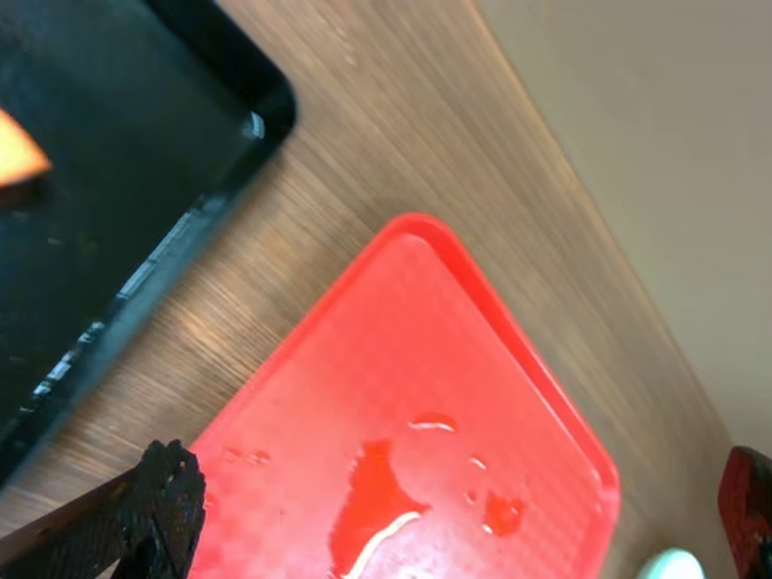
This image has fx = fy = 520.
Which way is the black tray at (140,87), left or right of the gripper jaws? Left.
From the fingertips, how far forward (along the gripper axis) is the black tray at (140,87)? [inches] 8.9 inches.
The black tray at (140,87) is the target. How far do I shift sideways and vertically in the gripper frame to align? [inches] Left: 6.7 inches, up: 1.9 inches.
